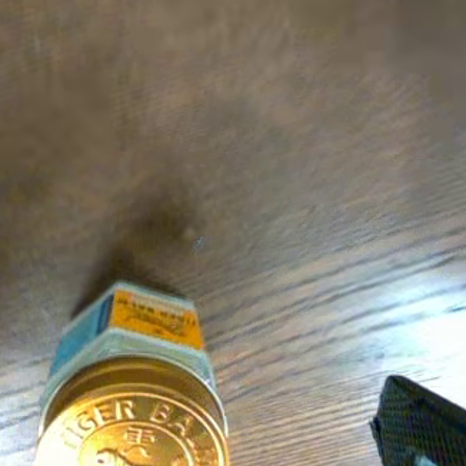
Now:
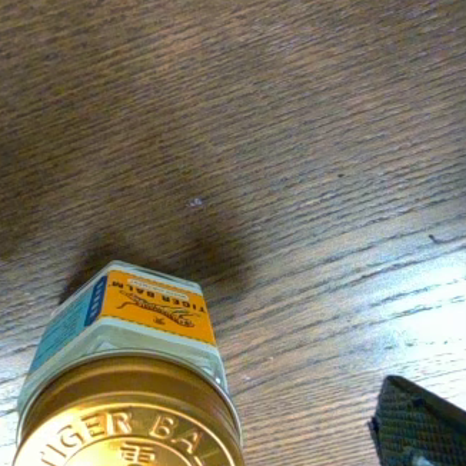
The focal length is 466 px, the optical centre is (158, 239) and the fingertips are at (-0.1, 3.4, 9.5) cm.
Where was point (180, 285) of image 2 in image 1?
[176, 302]
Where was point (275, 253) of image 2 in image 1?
[258, 276]
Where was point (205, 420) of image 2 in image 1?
[195, 408]
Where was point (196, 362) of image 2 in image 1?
[188, 363]
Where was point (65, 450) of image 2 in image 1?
[81, 433]
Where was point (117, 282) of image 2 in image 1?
[122, 299]
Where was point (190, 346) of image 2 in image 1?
[183, 351]
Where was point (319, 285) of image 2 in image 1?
[297, 303]
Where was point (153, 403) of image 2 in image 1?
[153, 392]
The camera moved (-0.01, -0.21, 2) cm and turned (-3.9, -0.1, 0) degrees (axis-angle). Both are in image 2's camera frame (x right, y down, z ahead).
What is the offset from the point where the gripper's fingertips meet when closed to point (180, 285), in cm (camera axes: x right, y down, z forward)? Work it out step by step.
In image 1: (176, 302)
Lens distortion: small
Without the rotation = (176, 302) rotated by (3.9, 0.1, 0) degrees = (177, 270)
Parallax in y = 270 - 285 = -15 px
Pixels from centre = 270 - 239 = 31 px
Depth = (focal length * move down - pixels from centre * move ahead) / parallax = (466 * (-0.21) - 31 * 2) / (-15) = (-97.86 - 62) / (-15) = -159.86 / (-15) = 10.7 cm
Right of the camera = (x - centre x) * depth / focal length = (180 - 158) * 10.7 / 466 = 0.5 cm
Down from the camera = (y - centre y) * depth / focal length = (285 - 239) * 10.7 / 466 = 1.1 cm
Offset = (right, down, depth) - fingertips = (0.5, 1.1, 10.7) - (-0.1, 3.4, 9.5) = (0.6, -2.3, 1.2) cm
If I closed now, would that point be between the fingertips? no
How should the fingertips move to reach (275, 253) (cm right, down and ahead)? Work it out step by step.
In image 1: (258, 276)
Lens distortion: small
Without the rotation = (258, 276) rotated by (3.9, 0.1, 0) degrees = (259, 244)
Parallax in x = 259 - 275 = -16 px
Pixels from centre = 259 - 158 = 101 px
Depth = (focal length * move right - pixels from centre * move ahead) / parallax = (466 * (-0.01) - 101 * 2) / (-16) = (-4.66 - 202) / (-16) = -206.66 / (-16) = 12.9 cm
Right of the camera = (x - centre x) * depth / focal length = (275 - 158) * 12.9 / 466 = 3.2 cm
Down from the camera = (y - centre y) * depth / focal length = (253 - 239) * 12.9 / 466 = 0.4 cm
Offset = (right, down, depth) - fingertips = (3.2, 0.4, 12.9) - (-0.1, 3.4, 9.5) = (3.3, -3.0, 3.4) cm
If I closed now, would that point be between the fingertips? no
